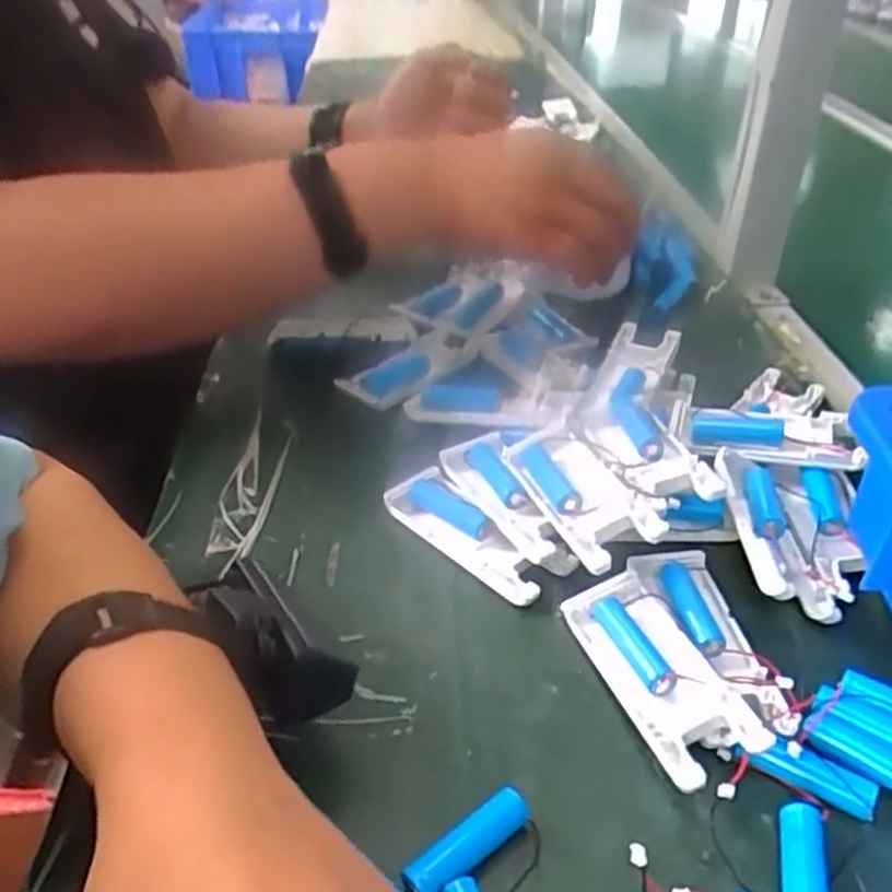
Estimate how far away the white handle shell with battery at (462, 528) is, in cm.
43.0
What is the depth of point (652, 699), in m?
0.333
